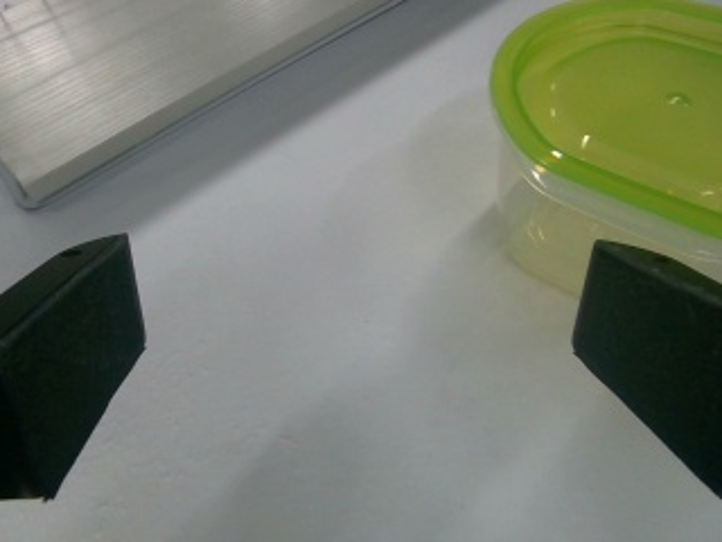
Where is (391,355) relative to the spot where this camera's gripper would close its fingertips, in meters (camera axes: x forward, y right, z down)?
(0.052, 0.008, 0.026)

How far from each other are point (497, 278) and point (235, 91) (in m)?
0.16

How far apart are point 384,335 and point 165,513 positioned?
8.5cm

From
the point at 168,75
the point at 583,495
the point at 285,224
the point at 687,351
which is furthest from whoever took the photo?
the point at 168,75

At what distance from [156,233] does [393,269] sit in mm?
96

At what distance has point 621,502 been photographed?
0.14m

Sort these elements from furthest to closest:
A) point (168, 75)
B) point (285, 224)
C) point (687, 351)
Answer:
point (168, 75)
point (285, 224)
point (687, 351)

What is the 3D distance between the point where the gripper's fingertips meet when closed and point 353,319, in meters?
0.06

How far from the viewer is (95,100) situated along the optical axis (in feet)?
0.72

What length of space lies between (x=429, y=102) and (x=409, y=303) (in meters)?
0.12

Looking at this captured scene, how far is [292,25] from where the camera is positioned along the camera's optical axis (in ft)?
0.84

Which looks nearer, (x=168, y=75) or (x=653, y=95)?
(x=653, y=95)

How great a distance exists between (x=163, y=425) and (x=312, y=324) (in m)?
0.06

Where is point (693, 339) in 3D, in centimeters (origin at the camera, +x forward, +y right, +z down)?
(7.4, 4.8, 1.0)

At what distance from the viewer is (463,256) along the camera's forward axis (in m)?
0.19

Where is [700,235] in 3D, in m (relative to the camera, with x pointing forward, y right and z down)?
(0.120, 0.079, -0.008)

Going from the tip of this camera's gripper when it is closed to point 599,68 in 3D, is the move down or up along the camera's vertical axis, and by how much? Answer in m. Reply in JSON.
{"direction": "up", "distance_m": 0.066}

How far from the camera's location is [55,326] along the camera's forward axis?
6.8 cm

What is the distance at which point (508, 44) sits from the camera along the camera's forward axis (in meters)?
0.16

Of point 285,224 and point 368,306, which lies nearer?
point 368,306

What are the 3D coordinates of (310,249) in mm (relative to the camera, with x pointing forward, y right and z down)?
(188, -20, -8)

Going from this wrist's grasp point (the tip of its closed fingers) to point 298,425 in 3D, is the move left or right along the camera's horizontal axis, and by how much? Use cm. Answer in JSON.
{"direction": "left", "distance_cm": 2.1}

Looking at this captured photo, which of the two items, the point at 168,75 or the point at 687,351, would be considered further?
the point at 168,75

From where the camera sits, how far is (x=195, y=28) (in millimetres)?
256

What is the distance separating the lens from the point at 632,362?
0.282ft

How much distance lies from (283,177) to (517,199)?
9.8 centimetres

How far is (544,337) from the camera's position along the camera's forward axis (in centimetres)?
16.9
